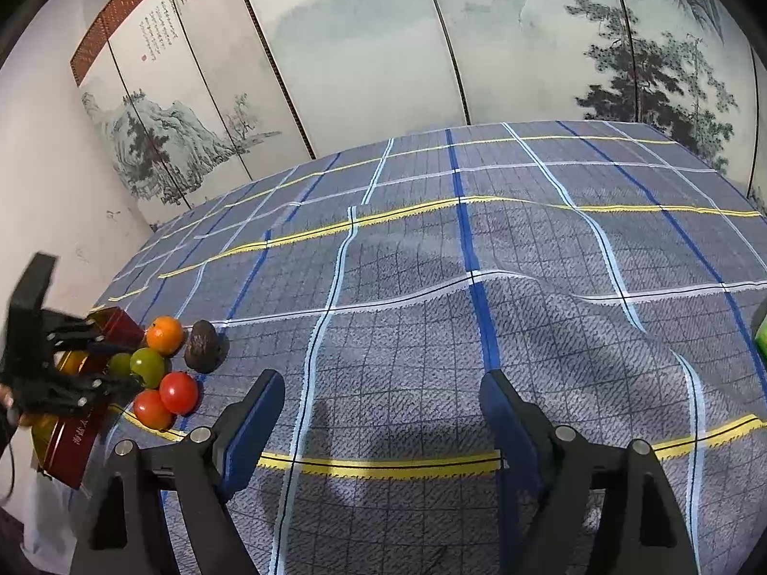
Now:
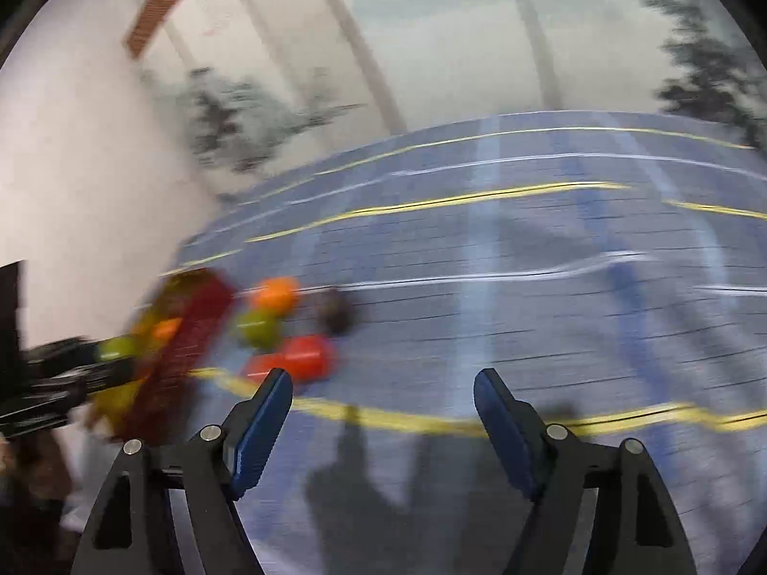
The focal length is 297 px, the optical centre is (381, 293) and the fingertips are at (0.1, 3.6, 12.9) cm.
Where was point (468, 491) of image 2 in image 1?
[308, 529]
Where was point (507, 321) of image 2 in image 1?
[357, 353]
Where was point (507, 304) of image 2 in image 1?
[359, 336]
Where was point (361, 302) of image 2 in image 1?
[231, 338]
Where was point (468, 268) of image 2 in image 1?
[332, 300]
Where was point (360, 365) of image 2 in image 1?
[219, 401]
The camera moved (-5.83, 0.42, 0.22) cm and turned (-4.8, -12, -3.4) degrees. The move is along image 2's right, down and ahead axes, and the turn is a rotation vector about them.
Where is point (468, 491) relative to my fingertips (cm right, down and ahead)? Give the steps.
Same point in image 1: (308, 529)
Lens distortion: too large to triangulate
Depth by eye ≈ 11.4 cm
Right of the camera ≈ 4.1 cm
Down from the camera ≈ 9.4 cm
From the fingertips = (right, down, depth) - fingertips = (4.1, 9.4, 11.4) - (0.1, 3.6, 12.9) = (4.0, 5.8, -1.5) cm
Between the fingers? no
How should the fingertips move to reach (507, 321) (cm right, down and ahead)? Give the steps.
Same point in image 1: (357, 353)
Lens distortion: too large to triangulate
Depth by eye ≈ 17.0 cm
Right of the camera ≈ 7.8 cm
Down from the camera ≈ 1.7 cm
From the fingertips = (right, down, depth) - fingertips = (7.8, 1.7, 17.0) - (0.1, 3.6, 12.9) = (7.7, -1.9, 4.1) cm
Between the fingers? no
